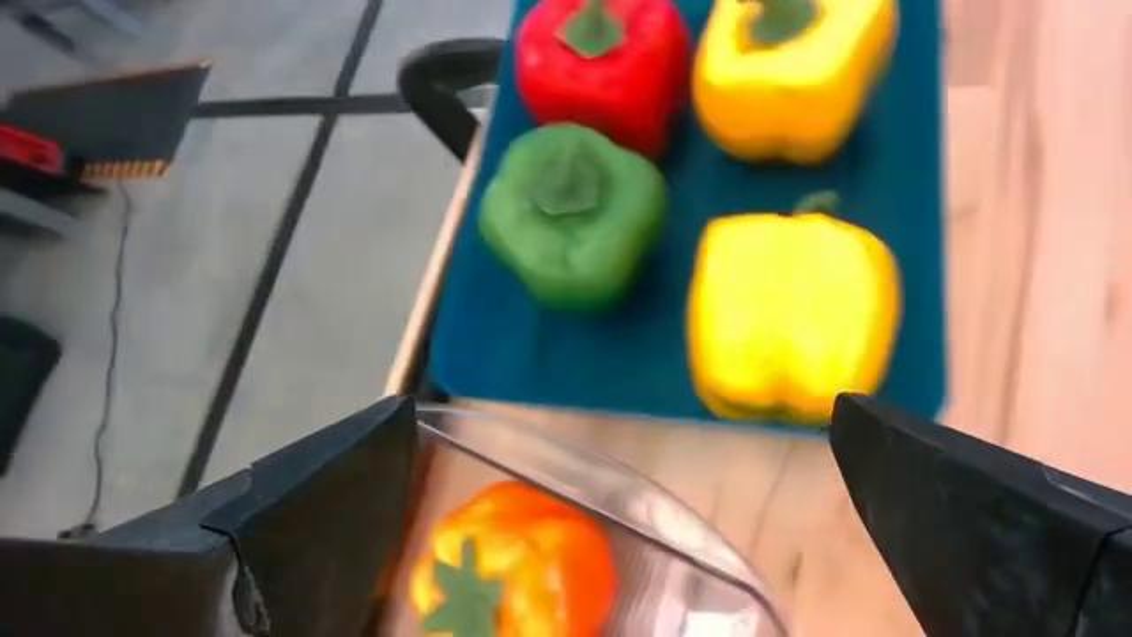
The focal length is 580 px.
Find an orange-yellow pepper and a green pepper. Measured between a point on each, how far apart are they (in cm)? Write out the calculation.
Orange-yellow pepper: pixel (536, 586), depth ≈ 19.5 cm
Green pepper: pixel (572, 206), depth ≈ 22.3 cm
Offset across the image ≈ 13.6 cm
Depth offset = 22.3 − 19.5 = 2.8 cm
Distance = √(offset across the image² + depth offset²) = √(13.6² + 2.8²) = 13.9 cm
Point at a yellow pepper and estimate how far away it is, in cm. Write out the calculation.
Pixel: (796, 280)
Opposite edges: (688, 308), (899, 308)
Apparent size = 899 − 688 = 211 px
True size ≈ 6.8 cm
Depth = focal length × true size ÷ apparent size = 580 × 6.8 ÷ 211 = 18.7 cm
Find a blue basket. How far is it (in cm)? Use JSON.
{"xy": [520, 353], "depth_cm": 27.4}
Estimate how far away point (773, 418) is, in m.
0.20
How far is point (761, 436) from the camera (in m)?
0.24
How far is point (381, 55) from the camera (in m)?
1.80
